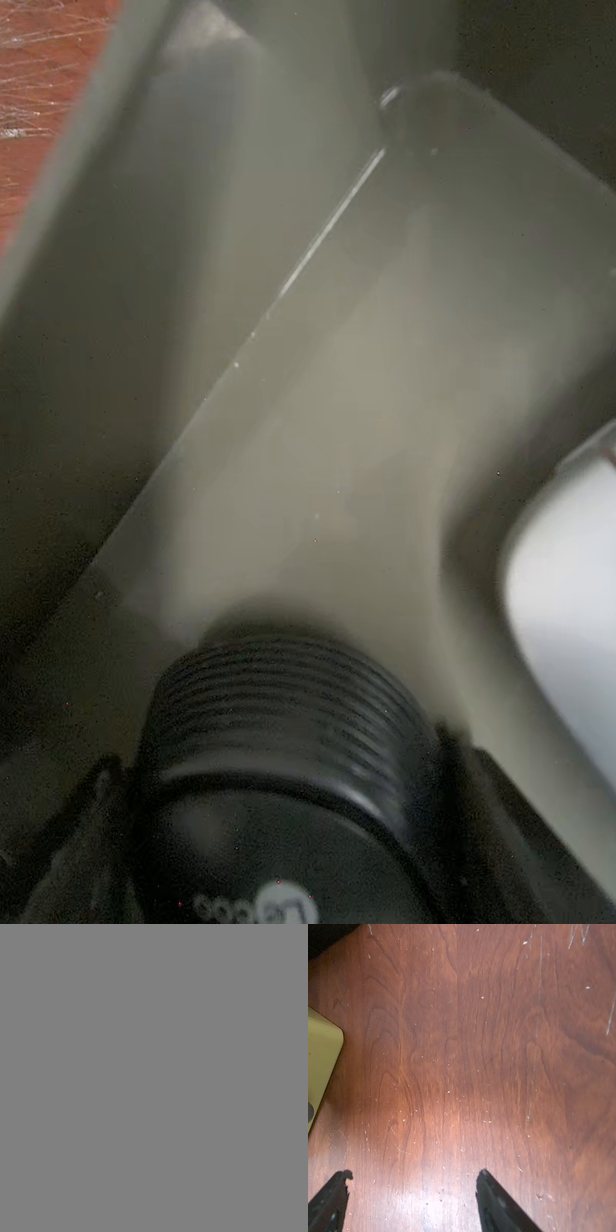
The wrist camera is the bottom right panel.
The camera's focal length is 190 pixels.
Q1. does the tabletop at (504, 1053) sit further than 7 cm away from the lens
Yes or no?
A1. Yes

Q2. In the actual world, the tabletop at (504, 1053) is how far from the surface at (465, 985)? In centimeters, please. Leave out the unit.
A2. 7

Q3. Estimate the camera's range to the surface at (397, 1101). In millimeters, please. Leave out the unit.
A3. 190

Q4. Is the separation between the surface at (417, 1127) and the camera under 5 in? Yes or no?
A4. No

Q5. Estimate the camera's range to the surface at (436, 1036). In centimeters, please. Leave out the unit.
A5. 18

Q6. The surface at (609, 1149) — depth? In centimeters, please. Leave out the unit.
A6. 15

